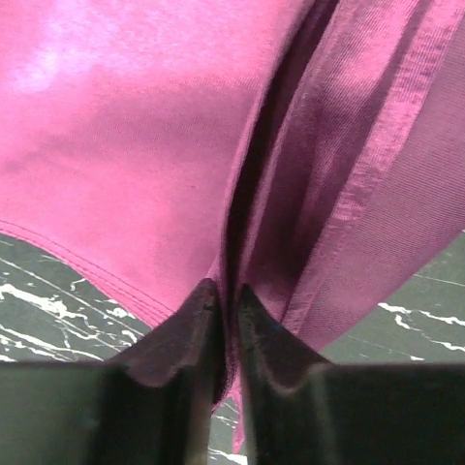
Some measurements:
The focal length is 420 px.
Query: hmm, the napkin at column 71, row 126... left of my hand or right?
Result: Left
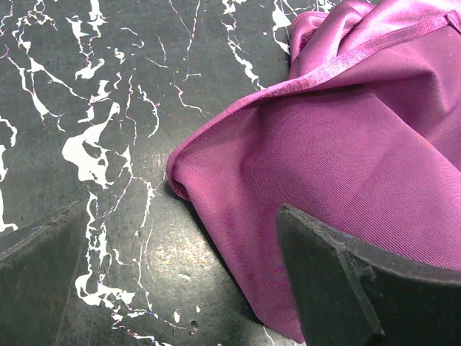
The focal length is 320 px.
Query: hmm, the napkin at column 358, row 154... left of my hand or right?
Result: Right
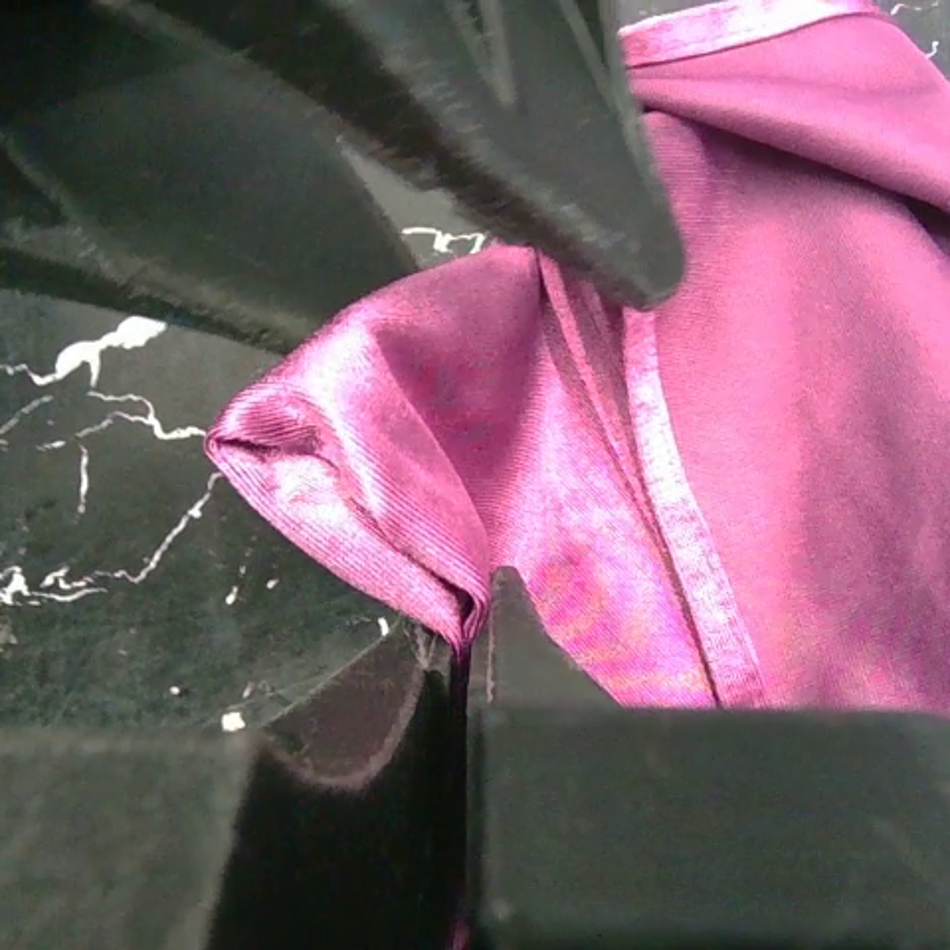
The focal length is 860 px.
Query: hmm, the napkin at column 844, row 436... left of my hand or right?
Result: Right
